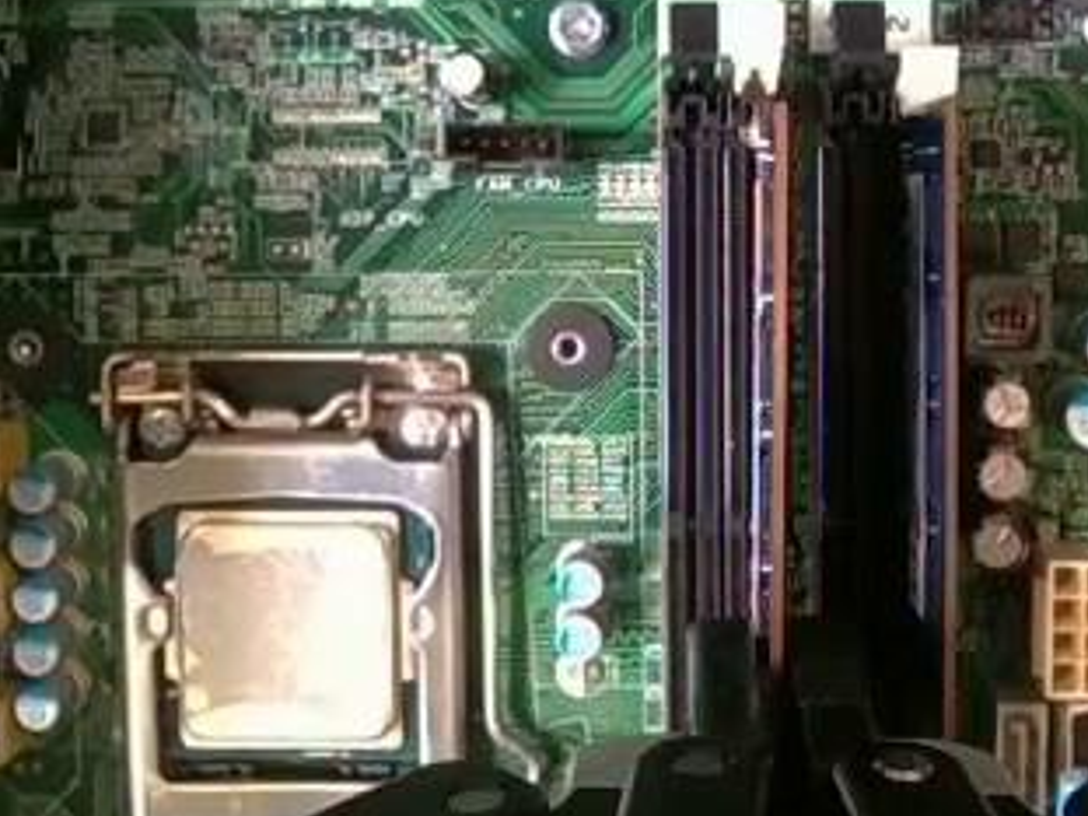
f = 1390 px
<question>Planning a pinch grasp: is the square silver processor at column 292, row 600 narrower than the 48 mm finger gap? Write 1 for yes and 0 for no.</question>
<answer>1</answer>
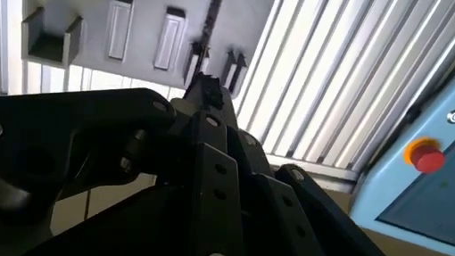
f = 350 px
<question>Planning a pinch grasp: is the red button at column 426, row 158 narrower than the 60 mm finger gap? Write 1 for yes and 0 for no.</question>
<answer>1</answer>
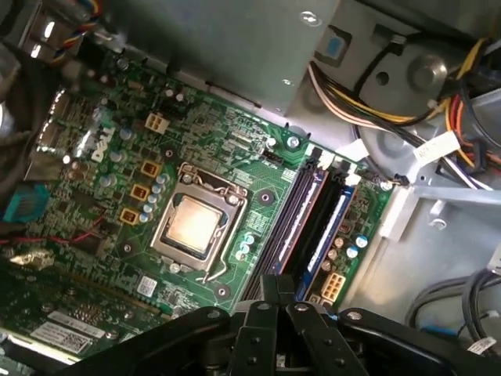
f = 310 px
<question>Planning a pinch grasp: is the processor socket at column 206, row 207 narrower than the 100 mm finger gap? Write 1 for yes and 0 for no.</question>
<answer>1</answer>
